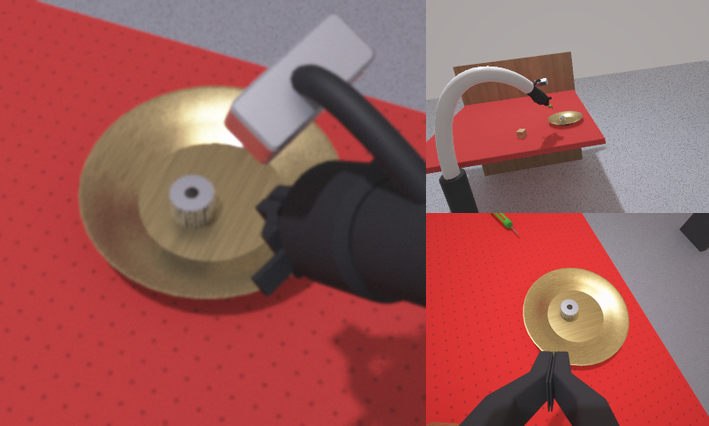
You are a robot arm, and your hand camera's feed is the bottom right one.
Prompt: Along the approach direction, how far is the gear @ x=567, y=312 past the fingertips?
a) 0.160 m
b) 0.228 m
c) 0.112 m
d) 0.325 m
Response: a) 0.160 m

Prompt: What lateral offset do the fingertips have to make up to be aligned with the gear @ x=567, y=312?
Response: right: 0.006 m

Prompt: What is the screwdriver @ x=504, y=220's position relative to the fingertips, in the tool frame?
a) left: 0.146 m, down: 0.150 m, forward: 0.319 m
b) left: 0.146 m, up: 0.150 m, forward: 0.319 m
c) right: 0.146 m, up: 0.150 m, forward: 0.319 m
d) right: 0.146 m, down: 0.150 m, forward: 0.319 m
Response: b) left: 0.146 m, up: 0.150 m, forward: 0.319 m

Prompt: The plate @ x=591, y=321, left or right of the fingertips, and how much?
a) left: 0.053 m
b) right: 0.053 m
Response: b) right: 0.053 m

